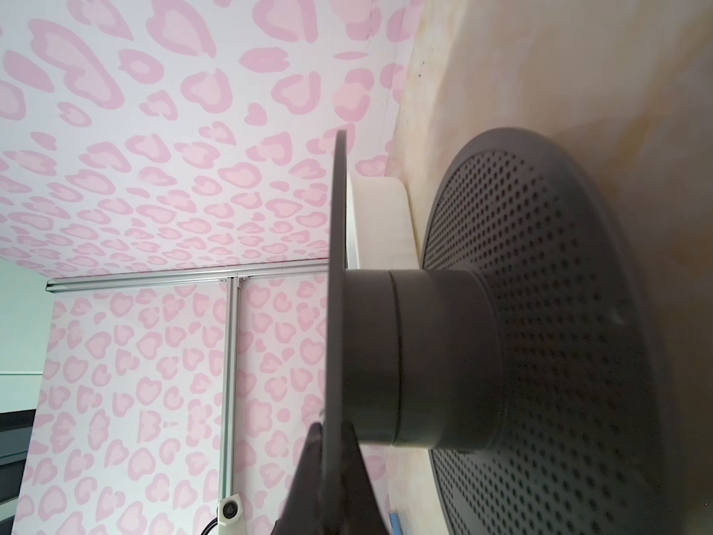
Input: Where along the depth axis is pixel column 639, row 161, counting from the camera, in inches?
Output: About 3.9 in.
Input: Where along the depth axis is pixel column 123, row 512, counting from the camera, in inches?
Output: About 27.3 in.
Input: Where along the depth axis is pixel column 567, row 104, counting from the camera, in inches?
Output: About 4.9 in.
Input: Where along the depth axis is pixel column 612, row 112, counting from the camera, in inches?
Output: About 4.2 in.
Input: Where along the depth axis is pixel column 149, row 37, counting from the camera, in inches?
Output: About 11.5 in.
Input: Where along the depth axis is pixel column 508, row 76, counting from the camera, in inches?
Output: About 6.2 in.
